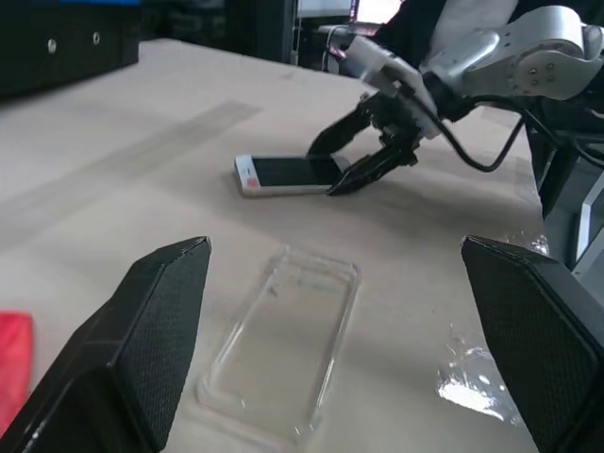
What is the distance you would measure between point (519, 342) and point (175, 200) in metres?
0.279

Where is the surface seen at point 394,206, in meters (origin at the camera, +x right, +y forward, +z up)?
(0.082, 0.335, 0.019)

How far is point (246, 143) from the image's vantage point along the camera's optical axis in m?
0.410

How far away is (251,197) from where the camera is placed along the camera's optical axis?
0.322 meters

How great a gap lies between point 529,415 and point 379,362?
0.431ft

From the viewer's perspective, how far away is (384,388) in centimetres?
18.5

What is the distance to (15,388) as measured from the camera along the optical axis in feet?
0.479

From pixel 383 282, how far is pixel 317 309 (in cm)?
5.3

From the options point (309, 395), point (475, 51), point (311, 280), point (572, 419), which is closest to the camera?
point (572, 419)

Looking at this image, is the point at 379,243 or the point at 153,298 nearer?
the point at 153,298

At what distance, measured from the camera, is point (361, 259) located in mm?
270

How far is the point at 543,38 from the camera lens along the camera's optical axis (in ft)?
0.887

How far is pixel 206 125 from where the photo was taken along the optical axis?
1.454 ft

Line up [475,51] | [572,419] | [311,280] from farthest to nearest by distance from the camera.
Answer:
[475,51] > [311,280] > [572,419]

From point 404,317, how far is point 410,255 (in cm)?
6.5

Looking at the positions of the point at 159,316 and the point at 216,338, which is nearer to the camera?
the point at 159,316

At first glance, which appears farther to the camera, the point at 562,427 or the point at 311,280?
the point at 311,280

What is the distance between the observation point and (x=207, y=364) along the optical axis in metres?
0.186

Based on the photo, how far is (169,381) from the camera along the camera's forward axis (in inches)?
2.86

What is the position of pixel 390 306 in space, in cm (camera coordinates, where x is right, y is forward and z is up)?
(5.5, 23.3, -4.9)

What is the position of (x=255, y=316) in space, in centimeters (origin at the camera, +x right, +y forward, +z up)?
(-2.7, 21.6, -5.2)

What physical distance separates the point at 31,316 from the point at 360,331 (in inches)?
7.11

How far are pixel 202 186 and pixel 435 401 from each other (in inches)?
9.62
